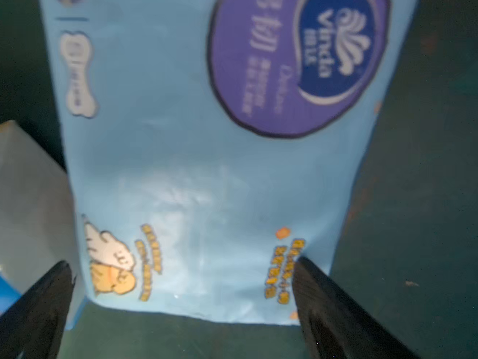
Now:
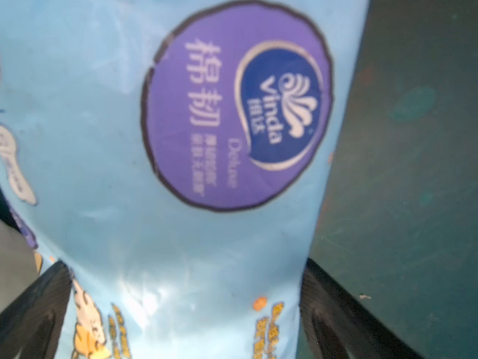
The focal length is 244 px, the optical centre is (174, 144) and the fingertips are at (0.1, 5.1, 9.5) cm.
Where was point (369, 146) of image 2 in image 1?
[426, 121]
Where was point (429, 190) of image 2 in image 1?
out of view
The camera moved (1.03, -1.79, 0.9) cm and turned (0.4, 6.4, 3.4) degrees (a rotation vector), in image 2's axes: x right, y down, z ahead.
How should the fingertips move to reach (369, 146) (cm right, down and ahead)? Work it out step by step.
Same point in image 1: (426, 121)
Lens distortion: small
With the camera's turn undone = (426, 121) rotated by (-0.4, -6.4, -3.4) degrees = (374, 112)
Parallax in y = 112 - 146 = -34 px
Pixels from centre = 112 - 144 = -32 px
Depth = (focal length * move down - pixels from centre * move ahead) / parallax = (244 * (-1.79) - (-32) * 0.9) / (-34) = (-436.76 - (-28.8)) / (-34) = -407.96 / (-34) = 12.0 cm
Right of the camera = (x - centre x) * depth / focal length = (369 - 174) * 12.0 / 244 = 9.6 cm
Down from the camera = (y - centre y) * depth / focal length = (146 - 144) * 12.0 / 244 = 0.1 cm
From the fingertips = (right, down, depth) - fingertips = (9.6, 0.1, 12.0) - (0.1, 5.1, 9.5) = (9.5, -5.0, 2.5) cm
Would the fingertips close on that exact spot? no
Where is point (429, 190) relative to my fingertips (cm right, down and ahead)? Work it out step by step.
Same point in image 1: out of view, so can't triangulate
Depth ~ 12.9 cm
Right of the camera = (x - centre x) * depth / focal length = (429 - 174) * 12.9 / 244 = 13.5 cm
Down from the camera = (y - centre y) * depth / focal length = (190 - 144) * 12.9 / 244 = 2.4 cm
From the fingertips = (right, down, depth) - fingertips = (13.5, 2.4, 12.9) - (0.1, 5.1, 9.5) = (13.4, -2.7, 3.4) cm
Would the fingertips close on that exact spot? no
